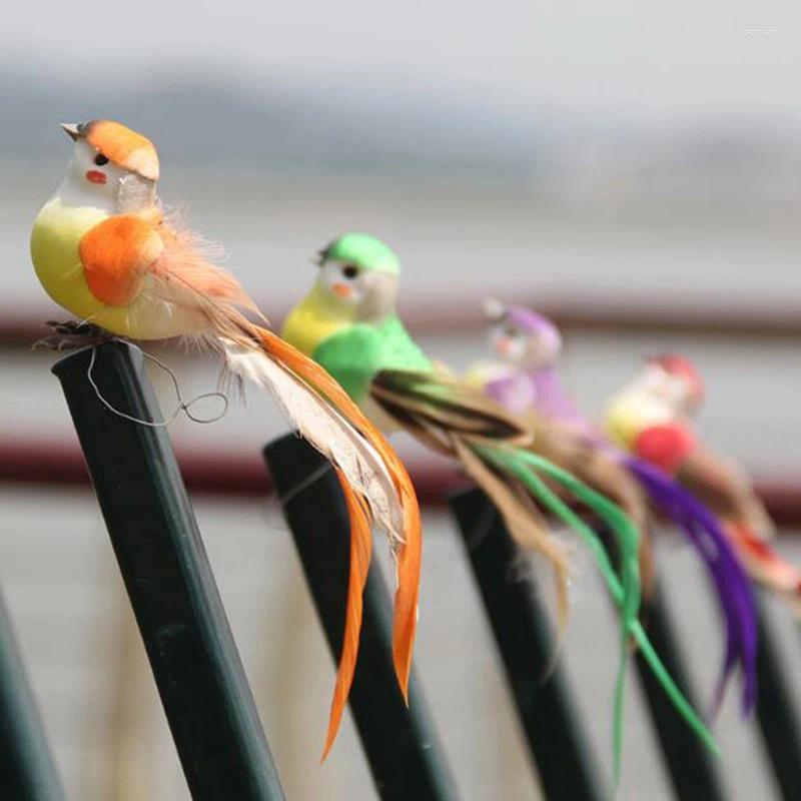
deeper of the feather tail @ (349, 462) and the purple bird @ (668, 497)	The purple bird.
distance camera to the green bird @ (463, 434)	0.894 metres.
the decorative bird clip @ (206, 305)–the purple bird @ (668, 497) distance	0.288 metres.
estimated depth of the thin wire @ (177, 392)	0.729 metres.
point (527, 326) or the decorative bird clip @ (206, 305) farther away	Point (527, 326).
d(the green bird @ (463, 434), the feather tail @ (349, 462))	0.140 metres.
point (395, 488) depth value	0.770 metres.
